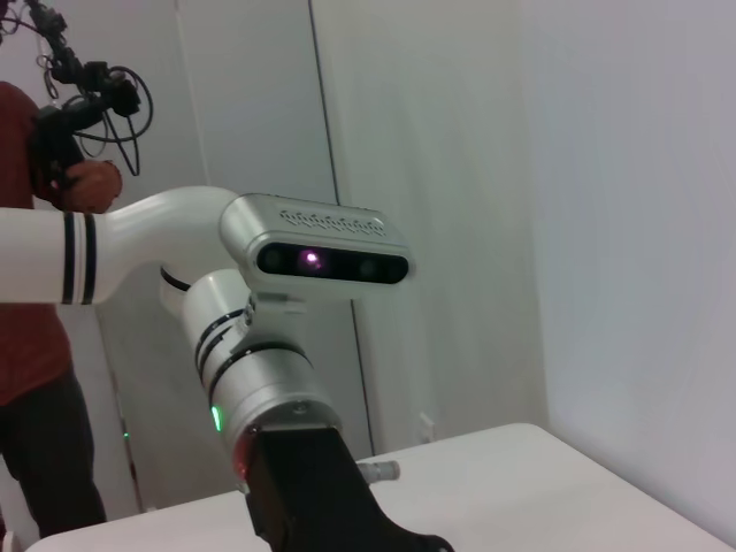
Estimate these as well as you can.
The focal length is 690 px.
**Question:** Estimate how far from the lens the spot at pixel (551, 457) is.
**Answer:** From the viewpoint of this photo, the spot at pixel (551, 457) is 0.79 m away.

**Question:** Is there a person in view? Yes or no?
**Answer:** Yes.

